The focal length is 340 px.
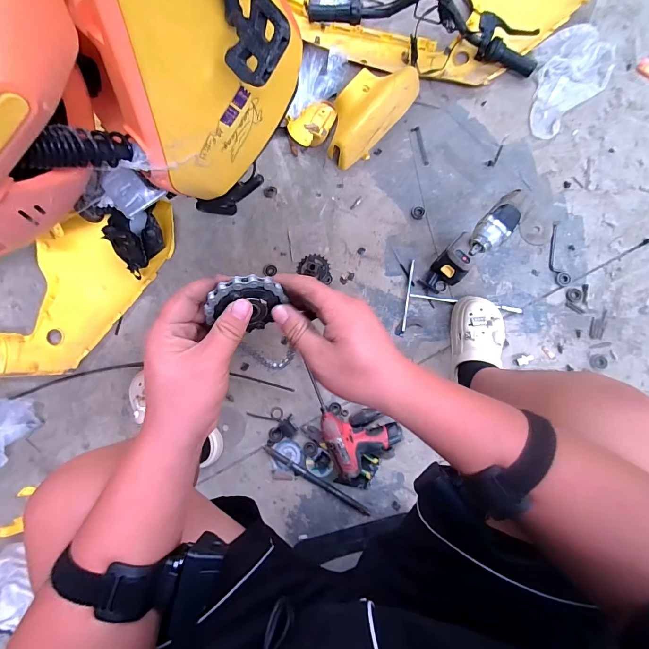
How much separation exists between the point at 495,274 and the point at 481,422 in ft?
2.460

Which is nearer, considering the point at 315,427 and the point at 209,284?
the point at 209,284

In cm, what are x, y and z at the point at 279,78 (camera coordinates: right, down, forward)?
(-7.5, -40.9, 55.9)

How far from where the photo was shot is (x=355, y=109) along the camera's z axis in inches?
33.65

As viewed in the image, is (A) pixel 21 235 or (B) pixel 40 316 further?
(B) pixel 40 316

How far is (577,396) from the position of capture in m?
0.321

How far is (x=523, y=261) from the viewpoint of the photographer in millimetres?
890

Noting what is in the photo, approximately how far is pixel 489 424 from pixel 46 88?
1.717 feet

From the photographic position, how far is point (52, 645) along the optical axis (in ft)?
0.741

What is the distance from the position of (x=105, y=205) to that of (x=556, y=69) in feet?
3.984

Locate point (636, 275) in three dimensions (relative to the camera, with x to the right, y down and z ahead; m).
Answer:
(0.825, -0.131, 0.889)

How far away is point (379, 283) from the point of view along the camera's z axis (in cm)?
88.3

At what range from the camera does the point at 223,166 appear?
24.50 inches

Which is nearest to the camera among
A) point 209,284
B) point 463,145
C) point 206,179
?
point 209,284

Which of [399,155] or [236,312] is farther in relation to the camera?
[399,155]

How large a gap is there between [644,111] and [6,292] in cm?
184.5

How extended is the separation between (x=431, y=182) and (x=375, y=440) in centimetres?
70.4

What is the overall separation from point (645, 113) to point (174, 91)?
1.241 m

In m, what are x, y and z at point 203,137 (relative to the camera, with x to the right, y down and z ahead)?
(-0.193, -0.298, 0.535)

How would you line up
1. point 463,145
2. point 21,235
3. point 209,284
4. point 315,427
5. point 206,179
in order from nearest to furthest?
point 209,284
point 21,235
point 206,179
point 315,427
point 463,145

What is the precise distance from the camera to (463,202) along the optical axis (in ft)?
2.997

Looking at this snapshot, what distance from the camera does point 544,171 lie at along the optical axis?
3.021 ft

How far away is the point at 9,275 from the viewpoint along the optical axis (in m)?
0.924
